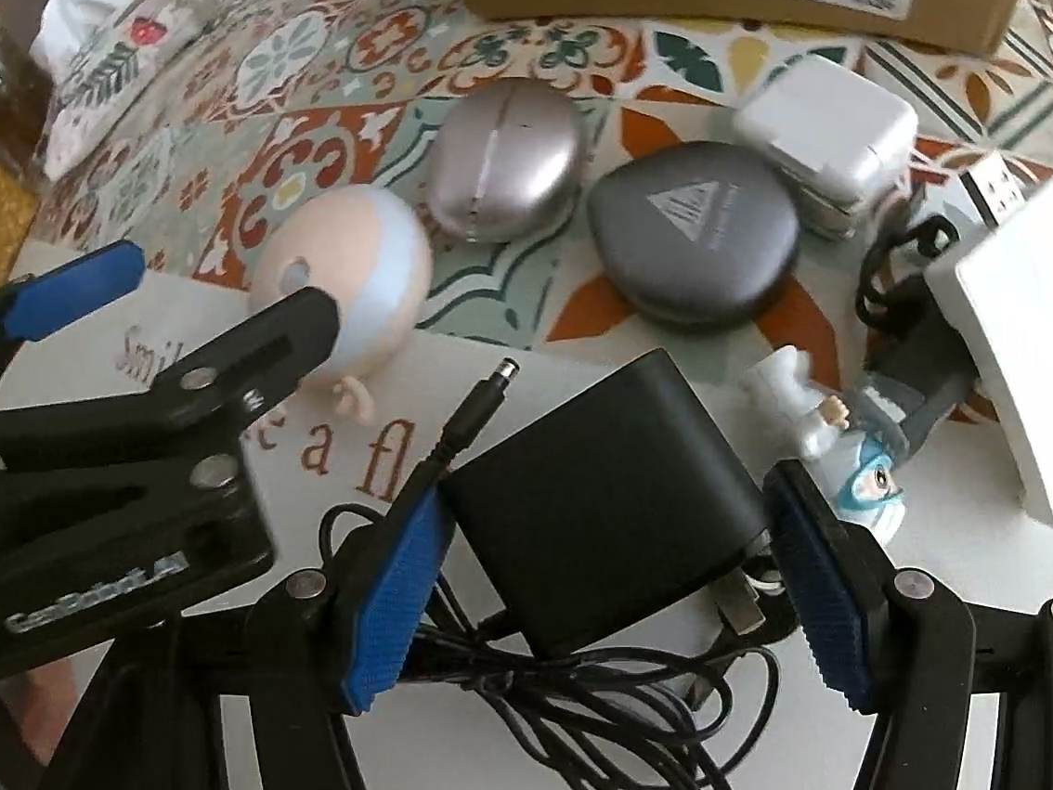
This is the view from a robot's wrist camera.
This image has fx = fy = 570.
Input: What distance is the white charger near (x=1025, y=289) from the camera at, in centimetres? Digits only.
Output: 10.2
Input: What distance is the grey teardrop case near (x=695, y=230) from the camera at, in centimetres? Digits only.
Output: 14.2
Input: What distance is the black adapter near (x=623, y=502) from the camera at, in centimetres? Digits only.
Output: 9.6
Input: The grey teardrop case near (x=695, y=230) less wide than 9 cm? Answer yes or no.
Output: yes
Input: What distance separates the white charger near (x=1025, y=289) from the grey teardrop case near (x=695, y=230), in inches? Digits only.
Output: 3.3
